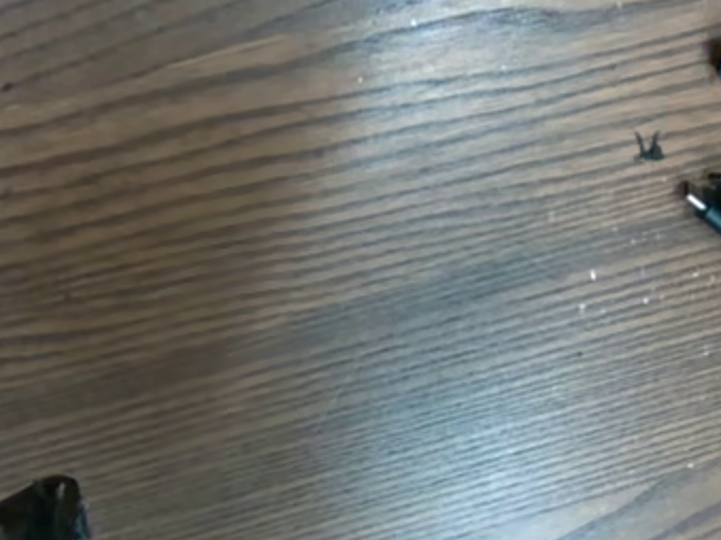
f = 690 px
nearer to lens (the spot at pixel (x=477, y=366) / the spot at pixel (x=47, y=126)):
The spot at pixel (x=47, y=126)
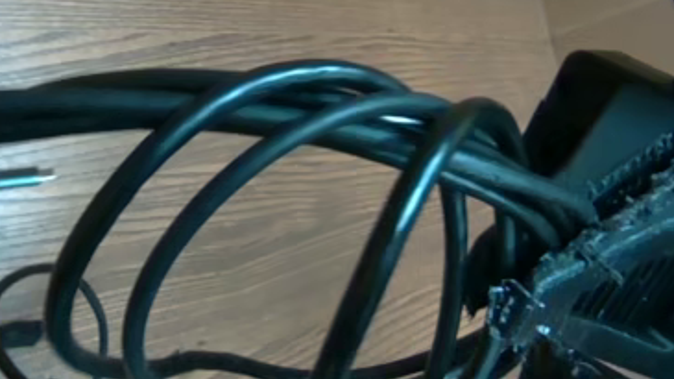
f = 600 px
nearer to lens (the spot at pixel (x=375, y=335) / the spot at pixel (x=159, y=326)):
The spot at pixel (x=159, y=326)
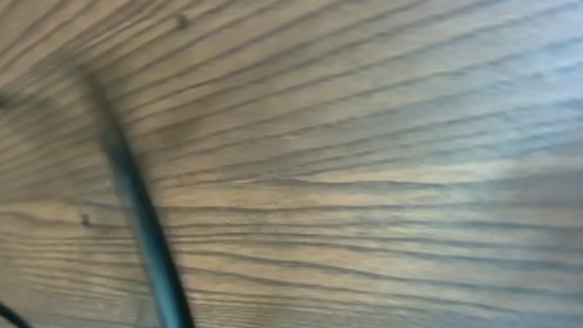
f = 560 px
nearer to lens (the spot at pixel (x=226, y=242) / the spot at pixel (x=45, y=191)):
The spot at pixel (x=226, y=242)
